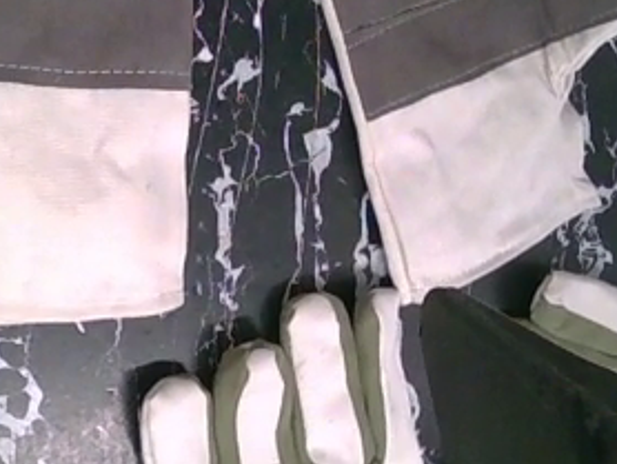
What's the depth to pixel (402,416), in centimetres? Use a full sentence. The range from the camera to pixel (402,416) is 41.0 centimetres.
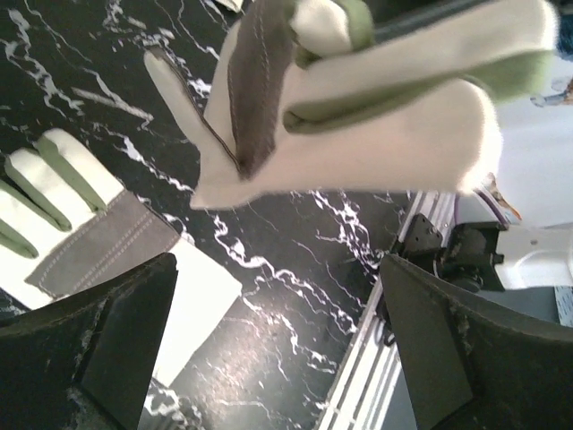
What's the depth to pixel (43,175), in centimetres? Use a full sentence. The range from the camera to pixel (43,175) is 31.0 centimetres.
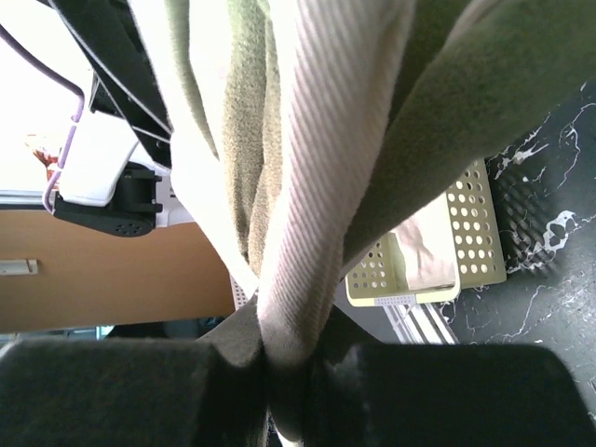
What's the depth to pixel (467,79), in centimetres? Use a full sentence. The range from the camera to pixel (467,79) is 6.7 centimetres.
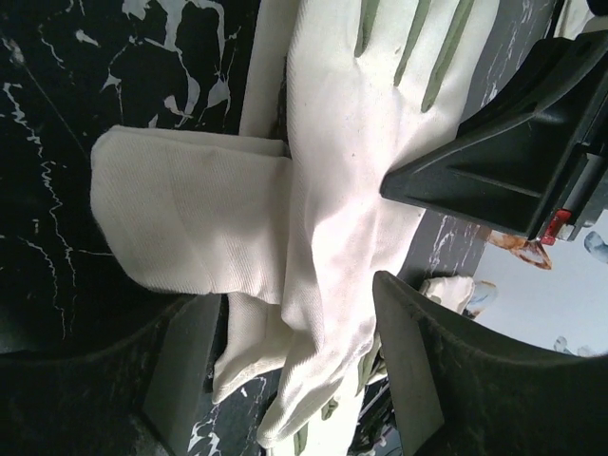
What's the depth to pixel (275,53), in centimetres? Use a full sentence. The range from the camera to pixel (275,53) is 12.3 centimetres.
